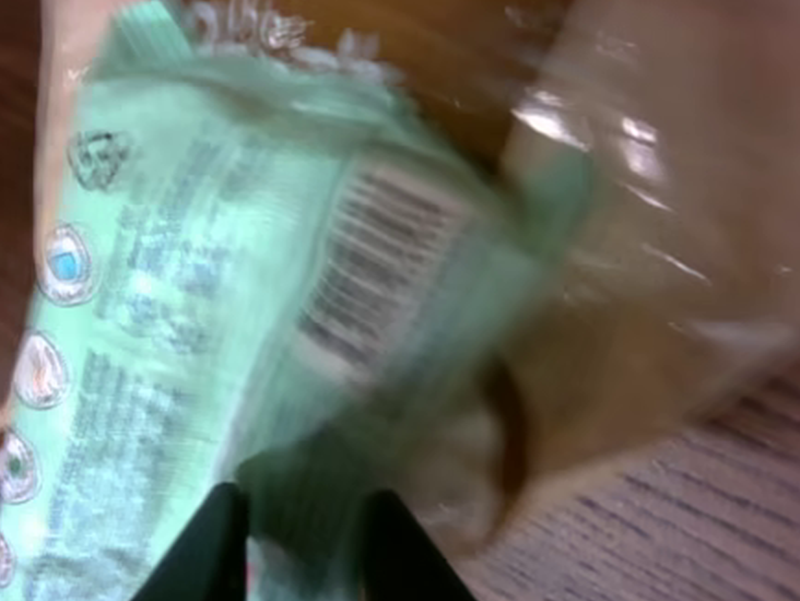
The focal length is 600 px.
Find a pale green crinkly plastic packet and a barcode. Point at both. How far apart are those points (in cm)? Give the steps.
Pale green crinkly plastic packet: at (294, 271), depth: about 8.8 cm
Barcode: at (399, 220), depth: about 8.1 cm
Offset across the image: about 1.6 cm
Depth offset = 8.8 - 8.1 = 0.7 cm
Distance = sqrt(offset across the image^2 + depth offset^2) = sqrt(1.6^2 + 0.7^2) = 1.7 cm
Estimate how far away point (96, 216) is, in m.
0.106
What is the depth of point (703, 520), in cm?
9.7
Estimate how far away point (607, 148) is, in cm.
8.5
